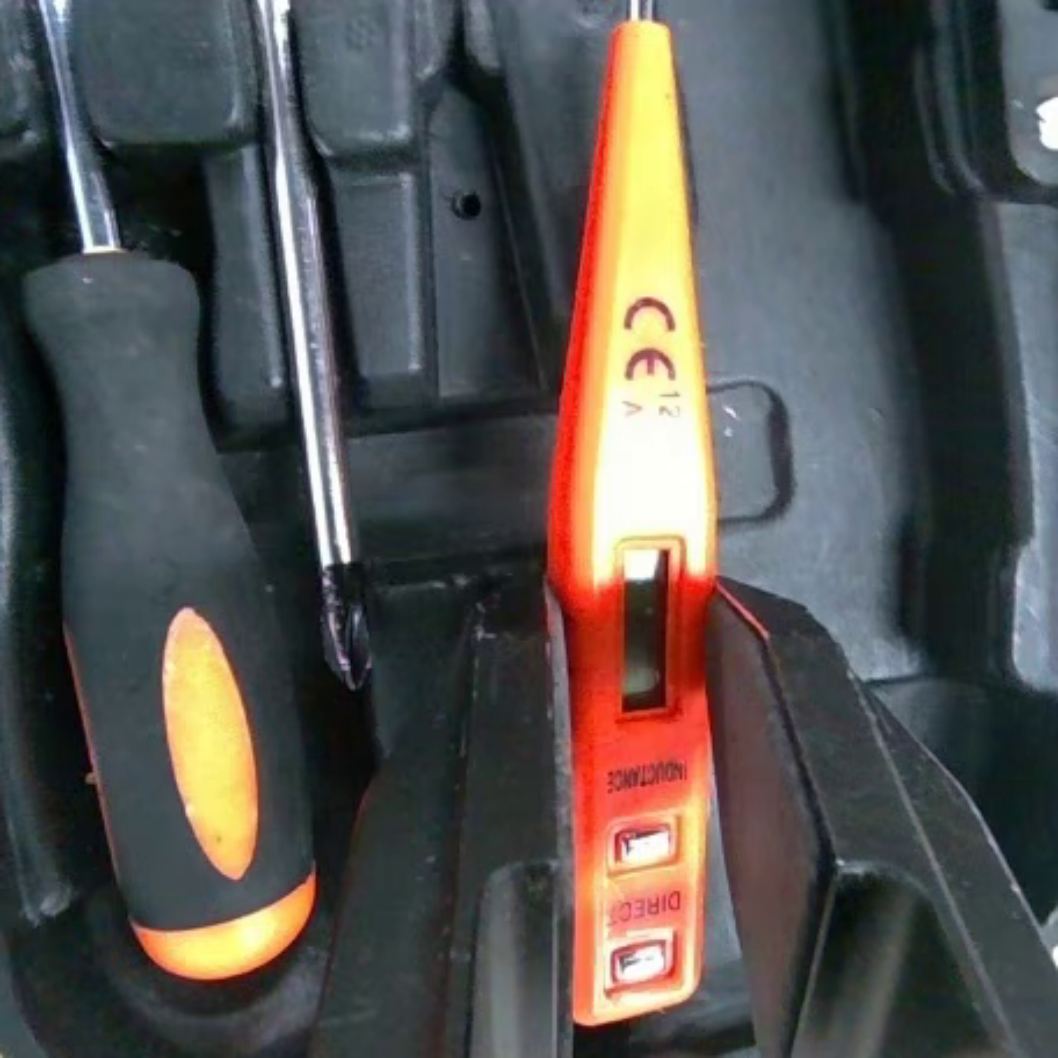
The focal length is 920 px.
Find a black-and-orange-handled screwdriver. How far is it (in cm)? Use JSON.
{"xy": [632, 527], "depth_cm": 9.0}
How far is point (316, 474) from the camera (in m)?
0.10
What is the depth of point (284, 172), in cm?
10.1
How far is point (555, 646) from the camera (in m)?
0.08
